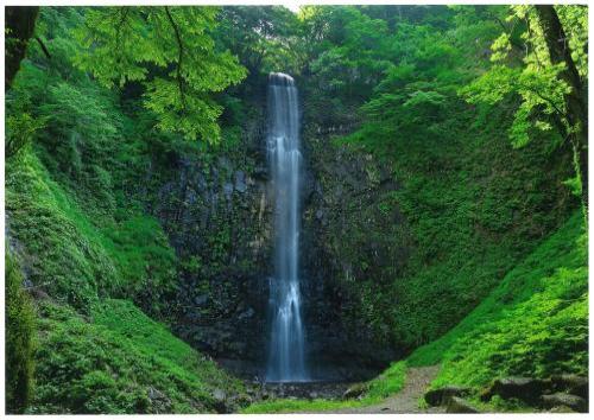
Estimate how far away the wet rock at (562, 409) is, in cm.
469.1
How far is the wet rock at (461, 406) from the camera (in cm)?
539.5
